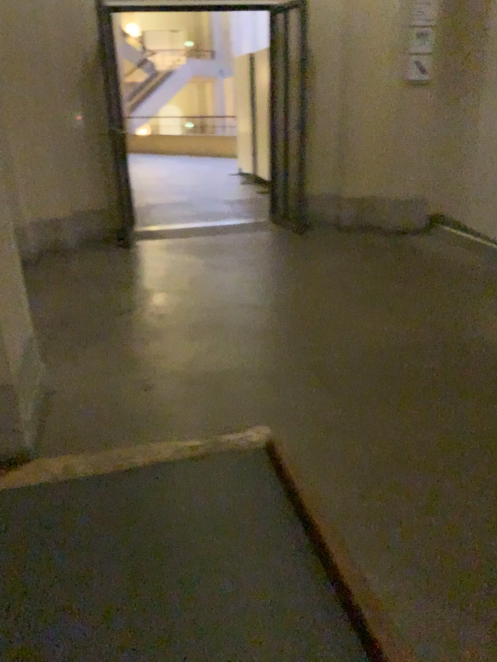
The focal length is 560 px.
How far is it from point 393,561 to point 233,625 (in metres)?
0.56

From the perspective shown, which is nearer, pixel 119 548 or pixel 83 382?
pixel 119 548

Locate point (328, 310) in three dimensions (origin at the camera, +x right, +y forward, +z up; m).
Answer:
(0.53, 3.64, 0.09)

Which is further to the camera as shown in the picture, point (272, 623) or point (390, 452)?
point (390, 452)

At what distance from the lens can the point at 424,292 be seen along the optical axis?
3920mm

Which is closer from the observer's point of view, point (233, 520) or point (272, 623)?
point (272, 623)

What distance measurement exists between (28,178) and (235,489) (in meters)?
3.99

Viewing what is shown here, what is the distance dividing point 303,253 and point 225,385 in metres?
2.49

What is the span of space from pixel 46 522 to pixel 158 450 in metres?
0.51

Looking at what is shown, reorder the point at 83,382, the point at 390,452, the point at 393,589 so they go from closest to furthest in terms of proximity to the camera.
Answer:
the point at 393,589
the point at 390,452
the point at 83,382

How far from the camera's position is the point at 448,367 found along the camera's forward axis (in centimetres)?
284

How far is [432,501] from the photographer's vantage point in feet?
6.22

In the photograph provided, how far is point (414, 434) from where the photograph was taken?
2285 millimetres

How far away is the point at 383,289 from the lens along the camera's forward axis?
3.99m

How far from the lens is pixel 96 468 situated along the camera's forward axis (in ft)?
6.83

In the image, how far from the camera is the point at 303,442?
2.26 meters

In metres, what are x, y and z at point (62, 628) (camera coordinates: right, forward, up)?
(-0.46, 1.38, -0.76)

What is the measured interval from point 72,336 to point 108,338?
229mm

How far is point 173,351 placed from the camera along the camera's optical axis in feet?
10.2

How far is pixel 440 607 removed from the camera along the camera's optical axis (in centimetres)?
151

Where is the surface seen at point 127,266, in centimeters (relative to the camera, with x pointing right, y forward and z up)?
(-102, 472, 49)

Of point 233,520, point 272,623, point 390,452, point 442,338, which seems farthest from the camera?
point 442,338

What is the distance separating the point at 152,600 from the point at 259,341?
6.21ft
